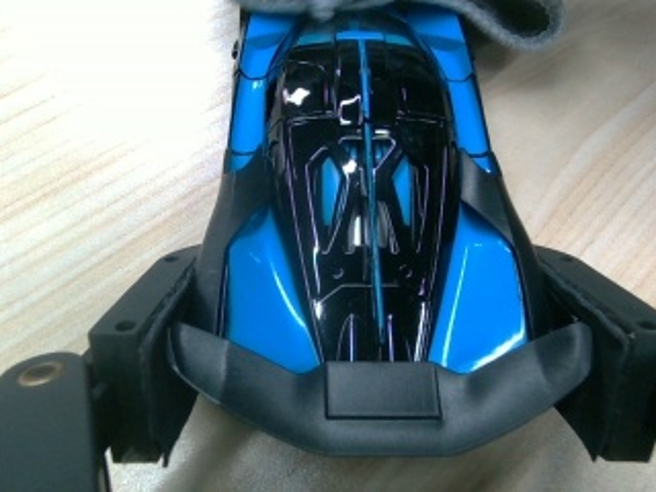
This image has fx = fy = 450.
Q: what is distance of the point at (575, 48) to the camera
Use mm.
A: 161 millimetres
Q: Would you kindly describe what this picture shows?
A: A shiny blue and black model car sits between the black jaws of a gripper on a pale wood-grain surface, with a bit of grey fabric at the top edge.
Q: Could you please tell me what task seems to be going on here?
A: A gripper seems to be picking up or handling a toy car.
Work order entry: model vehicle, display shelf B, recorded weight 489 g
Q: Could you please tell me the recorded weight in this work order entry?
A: The recorded weight is 489 g.
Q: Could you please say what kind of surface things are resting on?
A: They are on a light-coloured surface with a wood-grain pattern.
